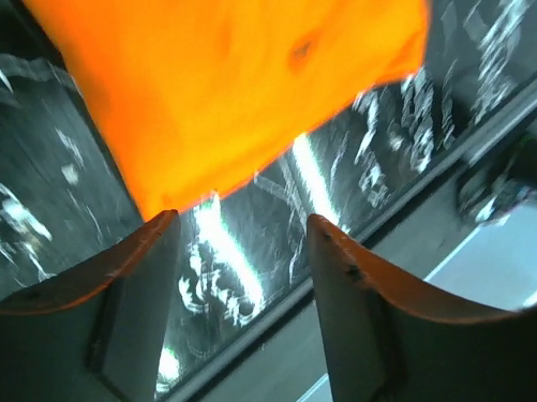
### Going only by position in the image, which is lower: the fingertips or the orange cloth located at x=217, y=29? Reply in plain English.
The fingertips are lower in the image.

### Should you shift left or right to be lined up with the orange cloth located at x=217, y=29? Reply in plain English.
Left, that's it.

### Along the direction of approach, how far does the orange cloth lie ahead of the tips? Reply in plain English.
85 millimetres along the approach axis.

